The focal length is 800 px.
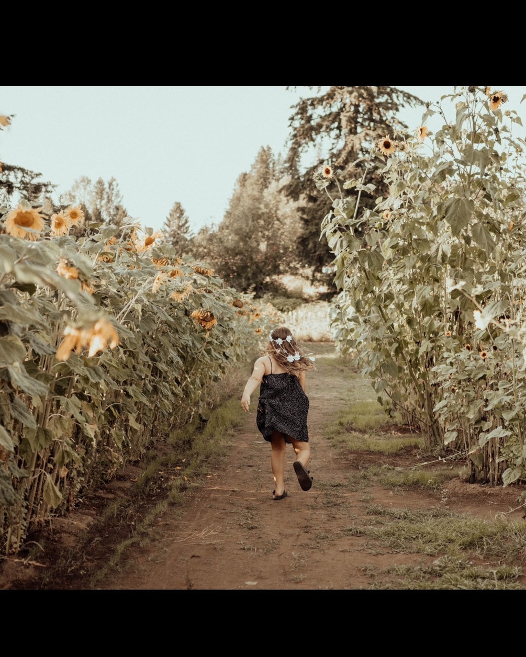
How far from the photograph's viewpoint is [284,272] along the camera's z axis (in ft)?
62.5

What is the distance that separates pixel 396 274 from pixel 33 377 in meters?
2.74

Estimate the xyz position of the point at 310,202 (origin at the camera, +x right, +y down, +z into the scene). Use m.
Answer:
(1.16, -3.10, 19.68)

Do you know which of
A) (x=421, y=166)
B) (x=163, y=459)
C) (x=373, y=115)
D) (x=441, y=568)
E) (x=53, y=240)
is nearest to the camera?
(x=53, y=240)

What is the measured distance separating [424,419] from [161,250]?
2120mm

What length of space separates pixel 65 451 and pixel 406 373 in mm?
2995

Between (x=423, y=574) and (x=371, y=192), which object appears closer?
(x=423, y=574)

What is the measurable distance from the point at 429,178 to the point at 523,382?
4.72 feet

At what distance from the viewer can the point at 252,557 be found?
11.2ft

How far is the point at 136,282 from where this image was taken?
4.22 metres

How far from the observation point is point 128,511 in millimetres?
4001

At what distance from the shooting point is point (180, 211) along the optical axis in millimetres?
29715

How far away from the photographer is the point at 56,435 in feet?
9.06

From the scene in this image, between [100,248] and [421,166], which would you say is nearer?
[100,248]

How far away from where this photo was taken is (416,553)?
3.42 m

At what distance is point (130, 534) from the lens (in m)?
3.65

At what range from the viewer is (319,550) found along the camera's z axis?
349cm

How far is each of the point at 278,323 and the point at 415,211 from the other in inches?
324

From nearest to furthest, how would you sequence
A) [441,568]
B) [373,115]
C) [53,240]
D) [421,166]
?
1. [53,240]
2. [441,568]
3. [421,166]
4. [373,115]

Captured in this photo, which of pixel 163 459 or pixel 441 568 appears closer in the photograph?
pixel 441 568

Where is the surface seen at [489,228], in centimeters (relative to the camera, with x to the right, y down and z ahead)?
(111, -49, 391)

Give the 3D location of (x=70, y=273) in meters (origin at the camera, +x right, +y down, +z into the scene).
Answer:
(-0.67, -0.19, 2.81)

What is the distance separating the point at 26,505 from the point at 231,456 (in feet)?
8.82
